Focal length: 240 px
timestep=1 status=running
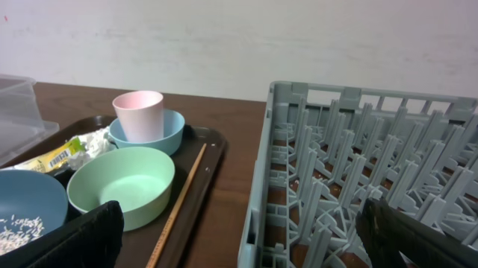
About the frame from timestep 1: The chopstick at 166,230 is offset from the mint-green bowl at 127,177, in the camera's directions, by 0.075 metres to the right, 0.048 metres down and 0.066 metres back.
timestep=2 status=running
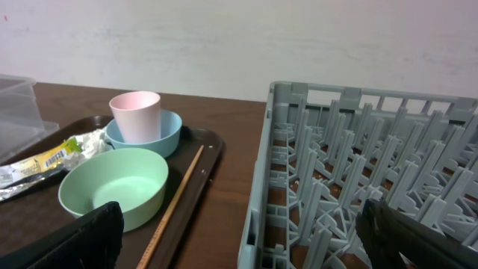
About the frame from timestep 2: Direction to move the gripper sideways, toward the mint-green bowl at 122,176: left.
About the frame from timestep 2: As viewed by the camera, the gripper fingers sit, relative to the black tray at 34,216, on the right.
